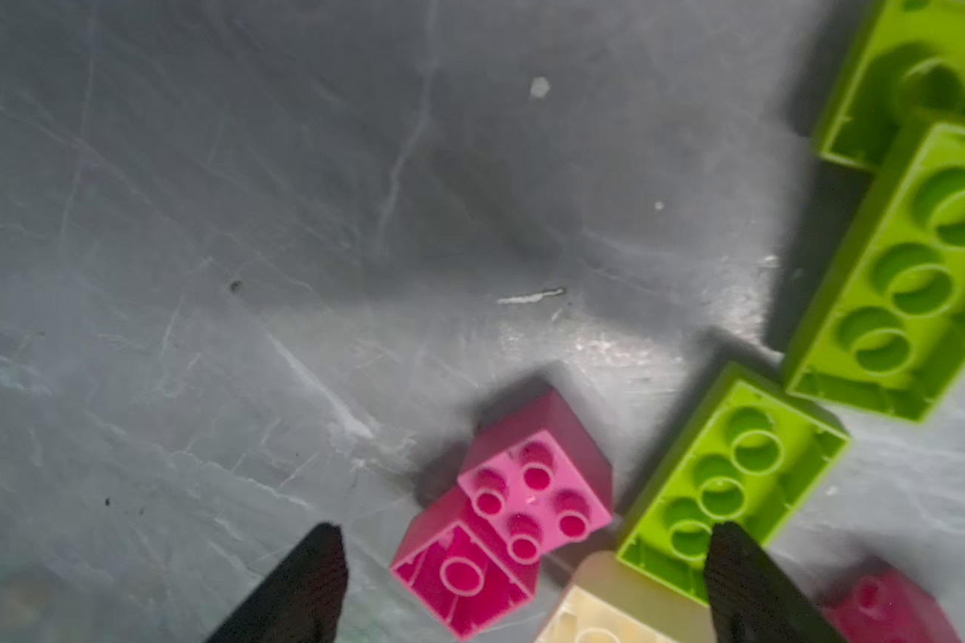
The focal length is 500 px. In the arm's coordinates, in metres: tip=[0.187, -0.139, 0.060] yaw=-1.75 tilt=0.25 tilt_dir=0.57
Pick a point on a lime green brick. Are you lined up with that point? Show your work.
Lime green brick: pixel (755, 446)
Where the gripper would land: (554, 429)
Error right in the picture ≈ 0.052 m
Error up in the picture ≈ -0.004 m
Picture right, in the arm's axes = (cos(yaw), sin(yaw)) = (cos(-1.75), sin(-1.75)) = (-0.178, -0.984)
Picture up, in the arm's axes = (-sin(yaw), cos(yaw)) = (0.984, -0.178)
Move = error right × picture right + error up × picture up = 0.052 × (-0.178, -0.984) + (-0.004) × (0.984, -0.178) = (-0.013, -0.050) m
Goal = tip + move = (0.187, -0.139) + (-0.013, -0.050) = (0.174, -0.189) m
Length of the move = √((-0.013)² + (-0.050)²) = 0.052 m
Lined up (within 0.02 m)? 0.052 ≥ 0.02, so no
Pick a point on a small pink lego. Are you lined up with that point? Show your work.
Small pink lego: pixel (536, 478)
Where the gripper would land: (554, 429)
Error right in the picture ≈ -0.005 m
Error up in the picture ≈ -0.012 m
Picture right, in the arm's axes = (cos(yaw), sin(yaw)) = (cos(-1.75), sin(-1.75)) = (-0.178, -0.984)
Picture up, in the arm's axes = (-sin(yaw), cos(yaw)) = (0.984, -0.178)
Move = error right × picture right + error up × picture up = -0.005 × (-0.178, -0.984) + (-0.012) × (0.984, -0.178) = (-0.011, 0.007) m
Goal = tip + move = (0.187, -0.139) + (-0.011, 0.007) = (0.176, -0.132) m
Length of the move = √((-0.011)² + 0.007²) = 0.013 m
Lined up (within 0.02 m)? 0.013 < 0.02, so yes
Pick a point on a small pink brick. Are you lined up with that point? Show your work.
Small pink brick: pixel (456, 568)
Where the gripper would land: (554, 429)
Error right in the picture ≈ -0.029 m
Error up in the picture ≈ -0.047 m
Picture right, in the arm's axes = (cos(yaw), sin(yaw)) = (cos(-1.75), sin(-1.75)) = (-0.178, -0.984)
Picture up, in the arm's axes = (-sin(yaw), cos(yaw)) = (0.984, -0.178)
Move = error right × picture right + error up × picture up = -0.029 × (-0.178, -0.984) + (-0.047) × (0.984, -0.178) = (-0.041, 0.037) m
Goal = tip + move = (0.187, -0.139) + (-0.041, 0.037) = (0.146, -0.102) m
Length of the move = √((-0.041)² + 0.037²) = 0.055 m
Lined up (within 0.02 m)? 0.055 ≥ 0.02, so no
